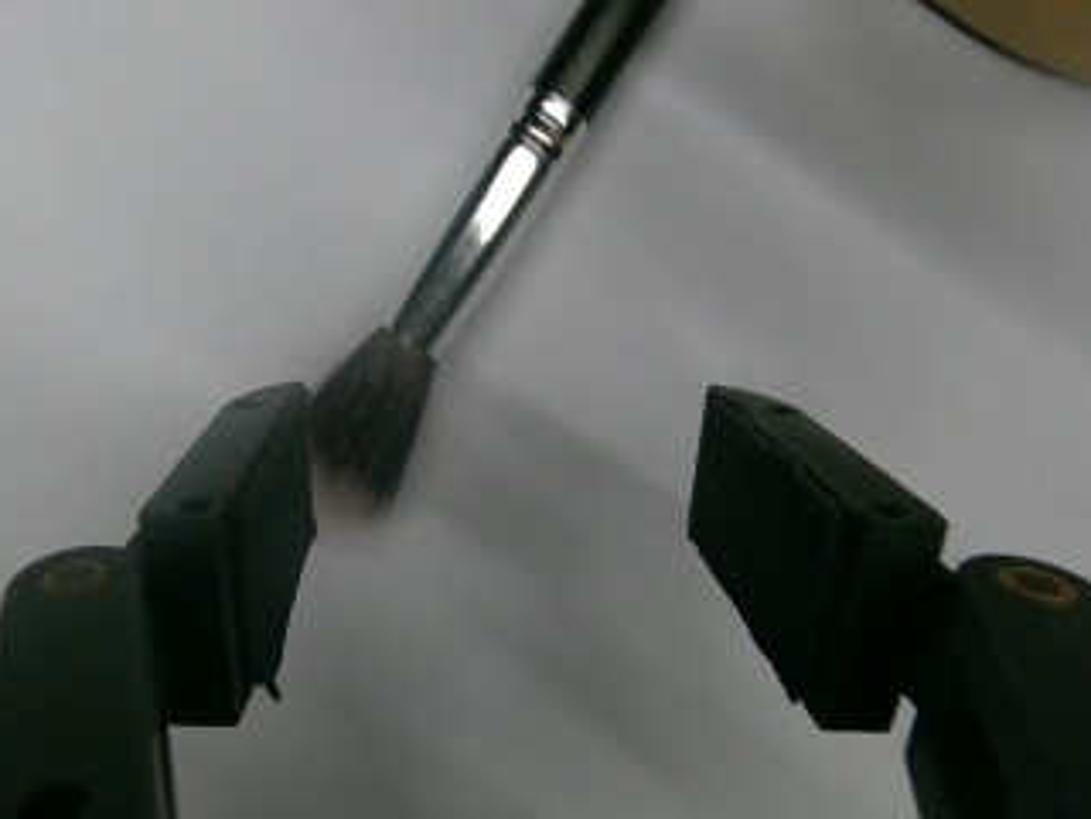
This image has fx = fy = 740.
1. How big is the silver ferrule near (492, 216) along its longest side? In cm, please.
4.6 cm, roughly.
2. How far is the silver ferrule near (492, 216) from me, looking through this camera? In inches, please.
Depth: 4.8 in.
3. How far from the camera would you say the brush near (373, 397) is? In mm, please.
Depth: 127 mm.
